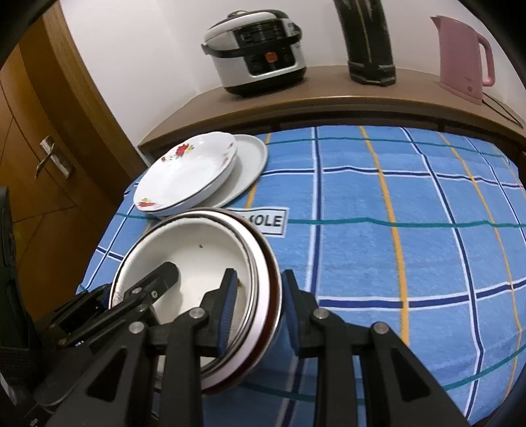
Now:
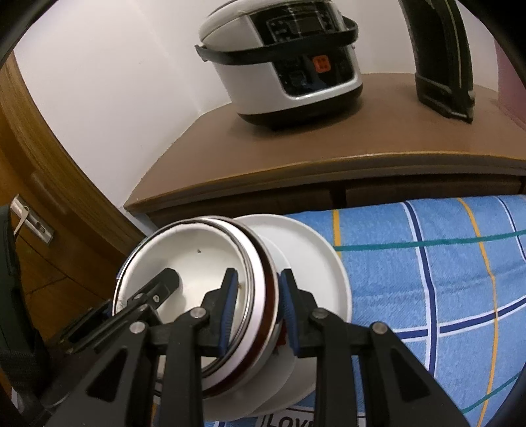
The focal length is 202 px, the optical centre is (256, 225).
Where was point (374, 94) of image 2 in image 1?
[317, 76]
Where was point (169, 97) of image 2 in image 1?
[176, 78]
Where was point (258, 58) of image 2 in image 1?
[236, 54]
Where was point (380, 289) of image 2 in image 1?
[287, 155]
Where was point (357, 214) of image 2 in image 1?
[282, 131]
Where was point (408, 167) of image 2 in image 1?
[316, 107]
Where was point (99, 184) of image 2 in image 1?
[123, 128]
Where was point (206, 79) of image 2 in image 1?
[205, 67]
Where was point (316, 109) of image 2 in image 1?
[268, 83]
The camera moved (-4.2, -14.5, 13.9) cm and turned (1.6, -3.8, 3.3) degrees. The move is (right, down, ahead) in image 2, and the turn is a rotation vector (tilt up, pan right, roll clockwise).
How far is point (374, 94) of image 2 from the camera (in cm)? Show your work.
Match in image 1: (317, 76)
Lens distortion: too large to triangulate
Estimated depth ≈ 25.4 cm
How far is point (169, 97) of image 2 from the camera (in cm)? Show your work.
Match in image 1: (176, 78)
Lens distortion: too large to triangulate
Estimated depth ≈ 43.3 cm
